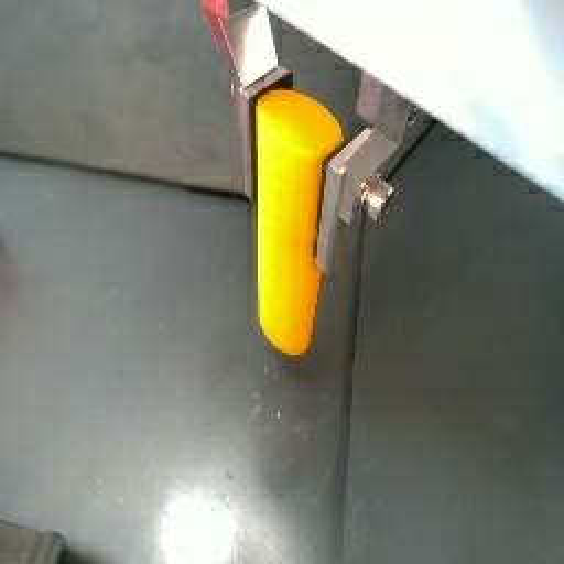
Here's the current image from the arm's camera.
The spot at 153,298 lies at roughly 25 cm from the camera.
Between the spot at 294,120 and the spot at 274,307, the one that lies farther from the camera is the spot at 274,307.
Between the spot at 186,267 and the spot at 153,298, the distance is 3 cm.
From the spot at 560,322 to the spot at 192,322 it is 20 cm.
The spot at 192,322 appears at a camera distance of 24 cm.
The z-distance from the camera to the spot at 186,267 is 26 cm.
